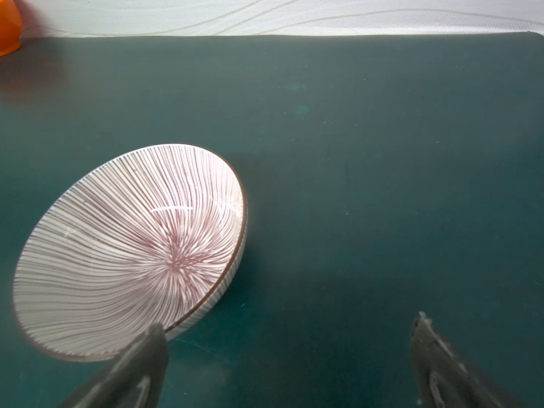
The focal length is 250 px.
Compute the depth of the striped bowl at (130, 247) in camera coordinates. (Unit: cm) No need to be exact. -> 19cm
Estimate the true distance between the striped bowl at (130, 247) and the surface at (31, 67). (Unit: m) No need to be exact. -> 0.40m
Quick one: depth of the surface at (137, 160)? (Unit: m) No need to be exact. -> 0.19m
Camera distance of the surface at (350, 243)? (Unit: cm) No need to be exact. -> 18cm
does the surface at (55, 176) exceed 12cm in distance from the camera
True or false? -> true
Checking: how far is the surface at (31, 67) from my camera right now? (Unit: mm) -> 395mm
